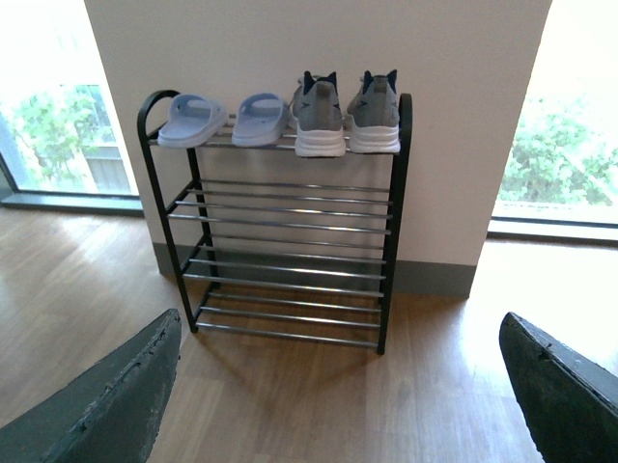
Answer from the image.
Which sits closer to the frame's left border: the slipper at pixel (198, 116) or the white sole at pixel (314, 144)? the slipper
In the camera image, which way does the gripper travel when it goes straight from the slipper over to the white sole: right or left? right
